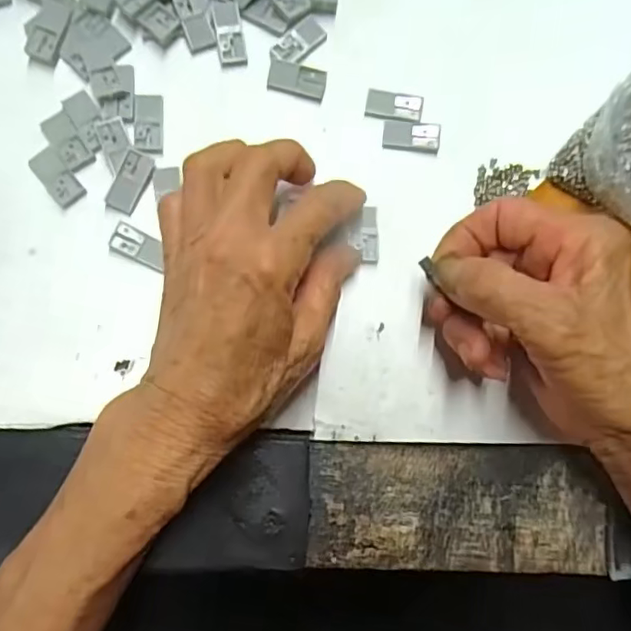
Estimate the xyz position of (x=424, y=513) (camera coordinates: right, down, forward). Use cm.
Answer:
(5.0, 9.1, 26.3)

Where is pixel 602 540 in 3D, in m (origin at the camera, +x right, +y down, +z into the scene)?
(0.133, 0.104, 0.267)

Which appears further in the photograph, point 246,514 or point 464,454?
point 464,454

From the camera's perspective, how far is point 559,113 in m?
0.29

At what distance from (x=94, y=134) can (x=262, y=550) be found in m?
0.20

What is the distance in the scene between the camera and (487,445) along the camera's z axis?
0.27 m

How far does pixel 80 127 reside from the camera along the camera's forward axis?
0.27m

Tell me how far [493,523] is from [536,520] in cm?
2.1

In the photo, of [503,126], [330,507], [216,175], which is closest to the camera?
[216,175]

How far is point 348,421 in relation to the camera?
0.26 m

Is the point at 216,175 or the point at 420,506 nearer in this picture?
the point at 216,175

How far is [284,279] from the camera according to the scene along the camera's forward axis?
204mm

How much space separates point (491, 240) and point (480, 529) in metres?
0.13

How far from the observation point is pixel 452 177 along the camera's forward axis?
0.927ft

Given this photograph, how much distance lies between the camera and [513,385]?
265 mm

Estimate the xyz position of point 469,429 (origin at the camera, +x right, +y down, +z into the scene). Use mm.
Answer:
(70, 52, 261)

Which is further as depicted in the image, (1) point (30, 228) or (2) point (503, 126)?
(2) point (503, 126)

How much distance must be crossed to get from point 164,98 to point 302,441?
6.85 inches

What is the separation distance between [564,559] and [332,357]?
14.2 cm

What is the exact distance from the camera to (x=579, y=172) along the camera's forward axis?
0.913 ft

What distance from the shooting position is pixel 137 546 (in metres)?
0.20

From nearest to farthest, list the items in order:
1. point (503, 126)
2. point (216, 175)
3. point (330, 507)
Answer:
1. point (216, 175)
2. point (330, 507)
3. point (503, 126)

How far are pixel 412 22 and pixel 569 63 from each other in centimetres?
8.4
